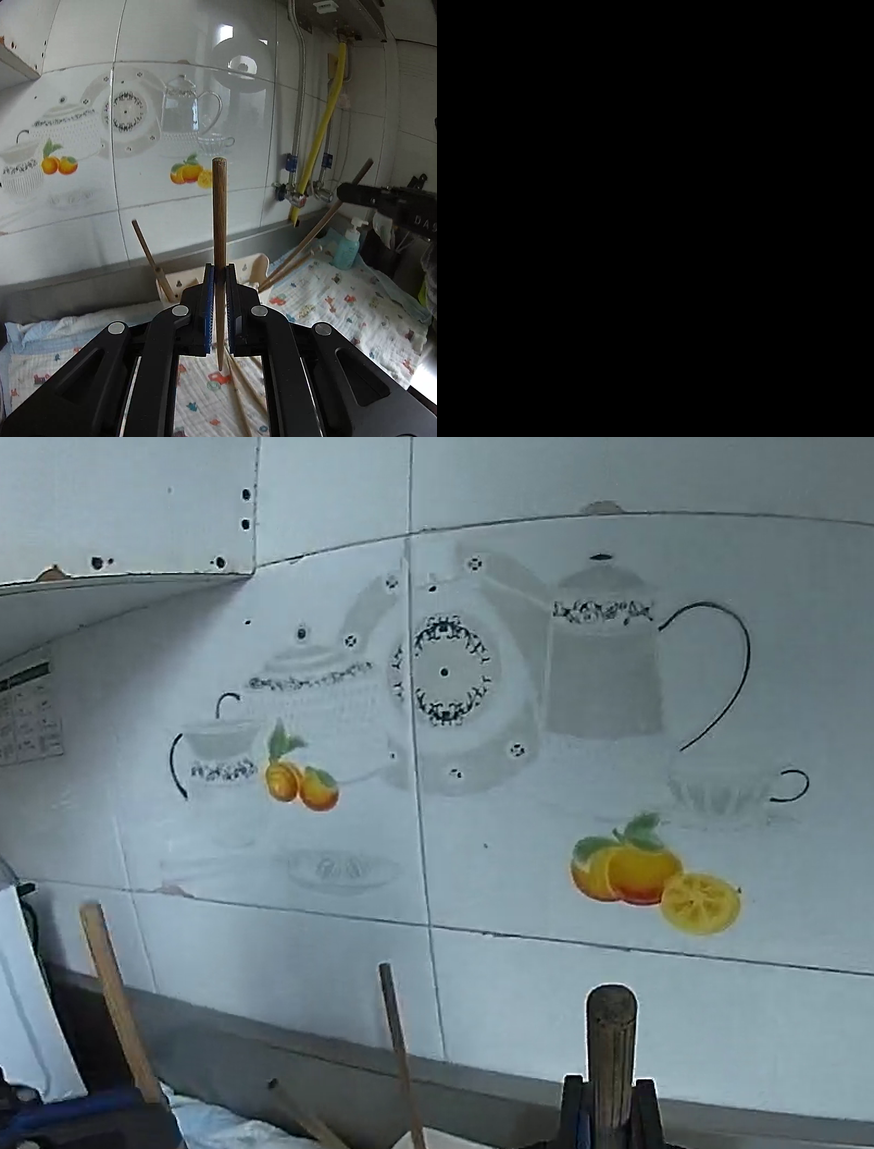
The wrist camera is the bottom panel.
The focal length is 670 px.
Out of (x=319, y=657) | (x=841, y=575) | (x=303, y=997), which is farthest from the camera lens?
(x=303, y=997)

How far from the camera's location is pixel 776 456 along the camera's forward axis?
0.932 ft

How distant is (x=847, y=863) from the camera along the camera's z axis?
307mm

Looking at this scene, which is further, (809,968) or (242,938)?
(242,938)

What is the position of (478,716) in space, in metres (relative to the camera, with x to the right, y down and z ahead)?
(0.023, -0.045, 0.390)

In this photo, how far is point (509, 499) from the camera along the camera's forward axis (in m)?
0.356

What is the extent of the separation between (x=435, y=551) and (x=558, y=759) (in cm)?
14.5

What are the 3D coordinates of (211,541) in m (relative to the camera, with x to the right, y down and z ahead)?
(-0.154, -0.169, 0.406)

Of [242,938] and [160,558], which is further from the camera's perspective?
[242,938]

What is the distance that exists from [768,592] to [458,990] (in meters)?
0.315

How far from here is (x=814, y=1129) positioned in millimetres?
327

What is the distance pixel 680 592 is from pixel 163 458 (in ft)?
1.043

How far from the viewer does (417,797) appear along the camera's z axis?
42.1 centimetres

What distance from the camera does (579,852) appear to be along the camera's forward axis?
37.8 cm

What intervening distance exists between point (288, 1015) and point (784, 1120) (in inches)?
15.42

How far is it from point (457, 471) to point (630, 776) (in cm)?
20.8

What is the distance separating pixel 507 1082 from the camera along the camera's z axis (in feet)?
1.405

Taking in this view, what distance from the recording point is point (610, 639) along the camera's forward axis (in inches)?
13.62

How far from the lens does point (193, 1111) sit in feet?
1.824

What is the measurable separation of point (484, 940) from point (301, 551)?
0.938ft

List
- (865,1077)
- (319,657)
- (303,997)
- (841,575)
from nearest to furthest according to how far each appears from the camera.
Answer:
1. (841,575)
2. (865,1077)
3. (319,657)
4. (303,997)

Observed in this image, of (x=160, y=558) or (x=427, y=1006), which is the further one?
(x=427, y=1006)

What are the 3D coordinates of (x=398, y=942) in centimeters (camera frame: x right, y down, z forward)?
(-2.8, 10.1, 45.4)
